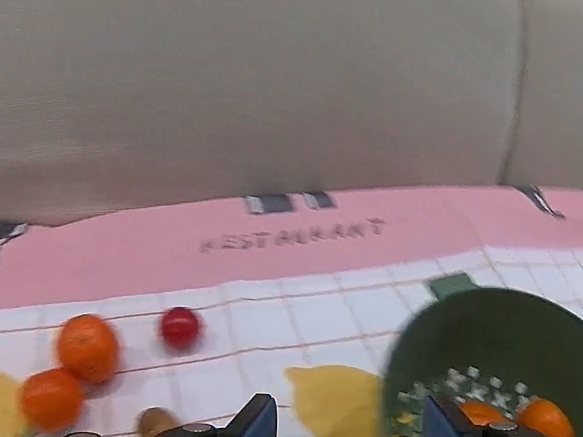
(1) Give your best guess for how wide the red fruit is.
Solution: 3.2cm
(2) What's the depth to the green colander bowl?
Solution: 37.0cm
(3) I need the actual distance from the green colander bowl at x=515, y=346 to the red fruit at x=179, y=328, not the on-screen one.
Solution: 24.1cm
